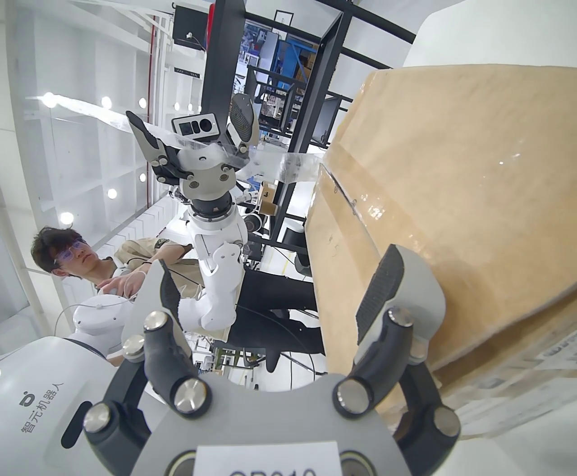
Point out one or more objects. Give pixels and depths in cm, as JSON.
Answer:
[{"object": "box", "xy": [451, 180], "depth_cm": 11.0}]

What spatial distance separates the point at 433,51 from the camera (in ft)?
1.233

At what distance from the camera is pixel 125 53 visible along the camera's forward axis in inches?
152.78

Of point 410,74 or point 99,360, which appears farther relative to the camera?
point 99,360

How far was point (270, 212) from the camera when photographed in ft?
3.317

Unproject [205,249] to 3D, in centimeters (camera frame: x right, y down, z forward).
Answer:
(-13.3, 2.6, 37.9)

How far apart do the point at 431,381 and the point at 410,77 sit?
21.4 cm

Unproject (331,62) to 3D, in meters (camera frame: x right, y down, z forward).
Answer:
(0.144, -0.511, 0.618)

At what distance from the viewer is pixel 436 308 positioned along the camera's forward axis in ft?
0.243

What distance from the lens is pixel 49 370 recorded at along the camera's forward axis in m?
0.314

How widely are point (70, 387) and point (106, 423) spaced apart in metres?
0.418

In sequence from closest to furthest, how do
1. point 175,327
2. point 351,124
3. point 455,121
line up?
point 175,327 → point 455,121 → point 351,124

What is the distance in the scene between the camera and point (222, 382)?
2.40 inches

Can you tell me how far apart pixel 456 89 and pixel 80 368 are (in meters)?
0.584

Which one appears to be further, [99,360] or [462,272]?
[99,360]

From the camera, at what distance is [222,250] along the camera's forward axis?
38.0cm

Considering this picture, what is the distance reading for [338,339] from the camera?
189mm

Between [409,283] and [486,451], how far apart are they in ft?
0.835
